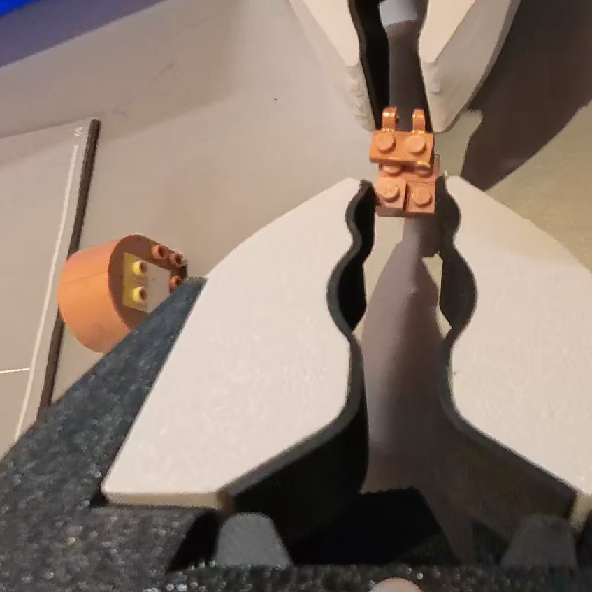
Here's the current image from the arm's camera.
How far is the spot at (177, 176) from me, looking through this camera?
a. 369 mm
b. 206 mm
b

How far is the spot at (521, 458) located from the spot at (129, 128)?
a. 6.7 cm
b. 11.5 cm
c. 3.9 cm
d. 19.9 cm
d

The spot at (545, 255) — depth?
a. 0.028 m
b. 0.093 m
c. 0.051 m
b

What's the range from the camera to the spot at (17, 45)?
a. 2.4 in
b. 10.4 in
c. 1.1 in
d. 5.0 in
b

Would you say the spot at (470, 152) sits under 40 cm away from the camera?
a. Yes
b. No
a

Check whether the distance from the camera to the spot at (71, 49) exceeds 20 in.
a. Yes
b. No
b

